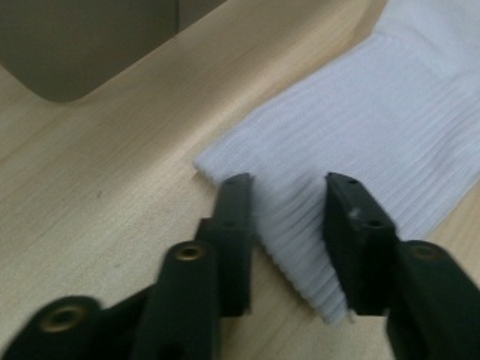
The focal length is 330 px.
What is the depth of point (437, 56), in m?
0.14
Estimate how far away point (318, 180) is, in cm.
10.5
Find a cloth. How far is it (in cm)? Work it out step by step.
Pixel: (441, 95)
Opposite edges: (346, 53), (461, 195)
Span in pixels = sqrt((461 - 346)^2 + (195 - 53)^2) = 183 px
True span ≈ 7.1 cm
Distance from the camera = focal length * true span / span in pixels = 330 * 7.1 / 183 = 12.8 cm
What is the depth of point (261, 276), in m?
0.11
